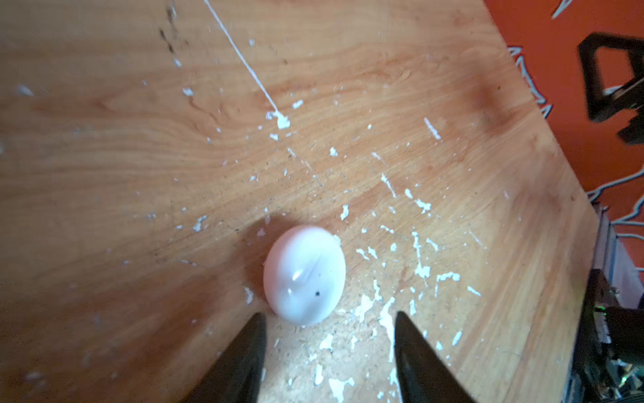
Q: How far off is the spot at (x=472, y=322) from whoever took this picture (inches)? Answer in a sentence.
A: The z-distance from the camera to the spot at (x=472, y=322) is 8.0 in.
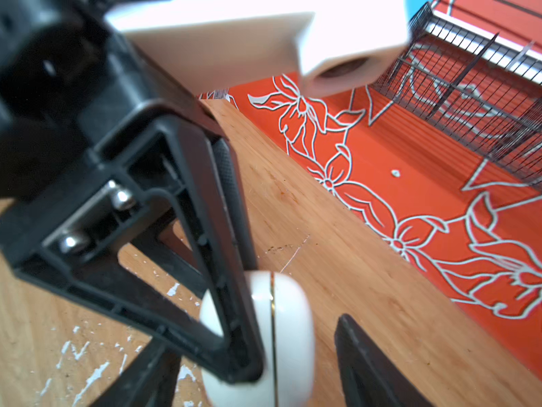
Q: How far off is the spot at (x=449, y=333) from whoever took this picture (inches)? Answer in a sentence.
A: The z-distance from the camera to the spot at (x=449, y=333) is 18.5 in.
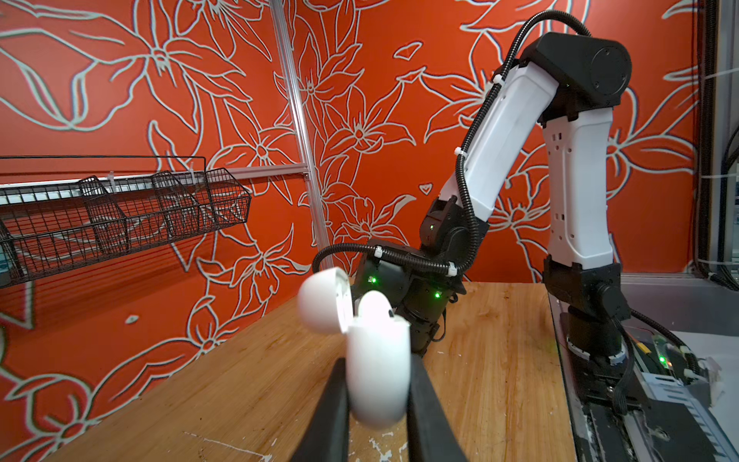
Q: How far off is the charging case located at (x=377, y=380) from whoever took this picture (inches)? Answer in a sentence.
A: The z-distance from the camera to the charging case located at (x=377, y=380) is 2.9 in.
